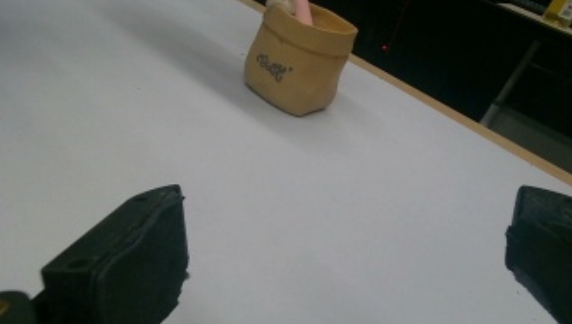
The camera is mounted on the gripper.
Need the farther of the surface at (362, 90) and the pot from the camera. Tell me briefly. Looks like the surface at (362, 90).
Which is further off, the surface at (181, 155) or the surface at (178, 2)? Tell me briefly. The surface at (178, 2).
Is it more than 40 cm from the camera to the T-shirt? I can't spot any T-shirt.
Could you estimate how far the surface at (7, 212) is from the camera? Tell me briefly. Maybe 18 cm.
